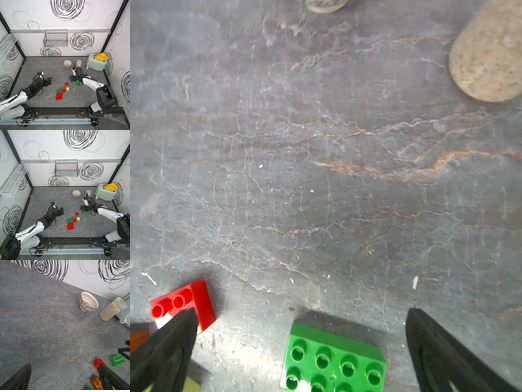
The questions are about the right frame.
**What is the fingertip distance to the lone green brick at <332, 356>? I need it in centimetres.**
6.9 cm.

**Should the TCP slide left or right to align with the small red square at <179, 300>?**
Left.

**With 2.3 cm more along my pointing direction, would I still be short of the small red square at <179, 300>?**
Yes.

